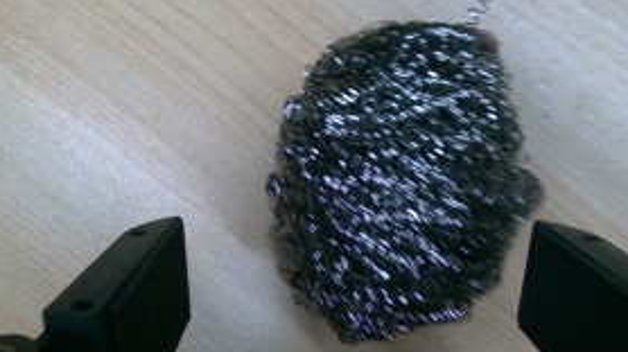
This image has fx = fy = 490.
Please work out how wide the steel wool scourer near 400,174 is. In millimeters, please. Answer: 49 mm
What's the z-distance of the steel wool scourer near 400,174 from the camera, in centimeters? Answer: 8.8 cm
